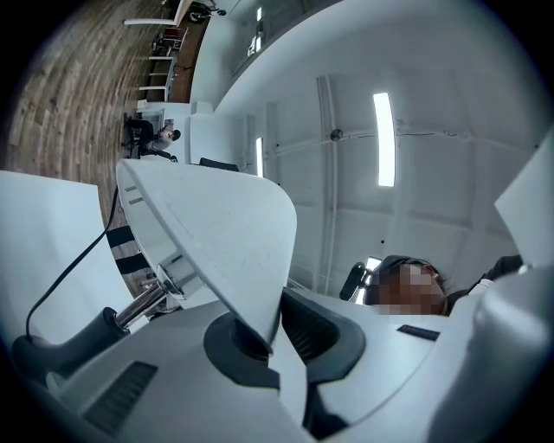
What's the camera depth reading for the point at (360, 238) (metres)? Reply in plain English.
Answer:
Approximately 2.38 m.
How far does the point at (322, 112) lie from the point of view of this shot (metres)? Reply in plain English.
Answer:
Looks like 2.08 m.
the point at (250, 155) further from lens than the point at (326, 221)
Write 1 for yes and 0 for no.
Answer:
1
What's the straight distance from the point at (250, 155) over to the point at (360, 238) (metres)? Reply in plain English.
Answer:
Roughly 3.69 m.
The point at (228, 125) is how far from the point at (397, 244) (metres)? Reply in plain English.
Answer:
They're about 5.38 m apart.
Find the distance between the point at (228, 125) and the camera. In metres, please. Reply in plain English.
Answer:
3.48 m from the camera.
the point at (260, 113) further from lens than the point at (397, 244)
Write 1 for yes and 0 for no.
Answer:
1
